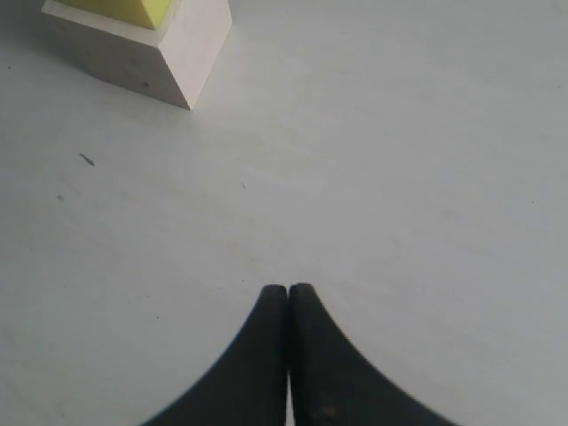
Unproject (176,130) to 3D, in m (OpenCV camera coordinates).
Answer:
(-0.080, -0.050, 0.327)

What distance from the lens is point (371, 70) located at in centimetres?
33.3

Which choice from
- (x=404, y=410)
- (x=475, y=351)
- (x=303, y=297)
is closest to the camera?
(x=404, y=410)

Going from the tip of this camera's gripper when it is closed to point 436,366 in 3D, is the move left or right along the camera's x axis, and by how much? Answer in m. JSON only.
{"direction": "right", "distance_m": 0.095}

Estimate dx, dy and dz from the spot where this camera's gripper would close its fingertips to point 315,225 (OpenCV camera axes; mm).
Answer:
(21, -13, 184)

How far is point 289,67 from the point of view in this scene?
33.7cm

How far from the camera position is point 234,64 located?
1.113 ft

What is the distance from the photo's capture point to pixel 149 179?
1.041 feet

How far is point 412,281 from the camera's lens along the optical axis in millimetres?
291

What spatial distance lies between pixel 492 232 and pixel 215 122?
0.689 ft

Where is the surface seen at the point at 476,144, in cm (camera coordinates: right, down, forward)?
(13.8, -3.7, 31.5)

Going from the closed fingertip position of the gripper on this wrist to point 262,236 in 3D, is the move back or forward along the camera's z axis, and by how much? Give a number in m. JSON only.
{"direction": "forward", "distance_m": 0.183}

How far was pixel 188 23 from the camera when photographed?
0.277 meters

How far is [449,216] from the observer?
0.302 meters

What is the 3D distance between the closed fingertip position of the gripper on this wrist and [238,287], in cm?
18.0

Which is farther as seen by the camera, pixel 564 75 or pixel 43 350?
pixel 564 75

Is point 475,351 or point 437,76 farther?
point 437,76

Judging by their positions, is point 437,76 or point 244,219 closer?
point 244,219

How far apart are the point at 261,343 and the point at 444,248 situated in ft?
0.785

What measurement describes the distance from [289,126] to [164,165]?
96 mm

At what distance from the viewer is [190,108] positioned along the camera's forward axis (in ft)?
1.072

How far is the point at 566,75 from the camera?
12.81 inches

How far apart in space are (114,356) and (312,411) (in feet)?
0.852

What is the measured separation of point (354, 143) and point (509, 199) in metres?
0.112

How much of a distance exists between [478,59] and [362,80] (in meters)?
0.088

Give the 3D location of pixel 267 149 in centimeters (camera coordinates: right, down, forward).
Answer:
(-1.1, -3.5, 32.0)

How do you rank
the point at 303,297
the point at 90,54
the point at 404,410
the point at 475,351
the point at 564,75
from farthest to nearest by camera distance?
the point at 564,75, the point at 90,54, the point at 475,351, the point at 303,297, the point at 404,410
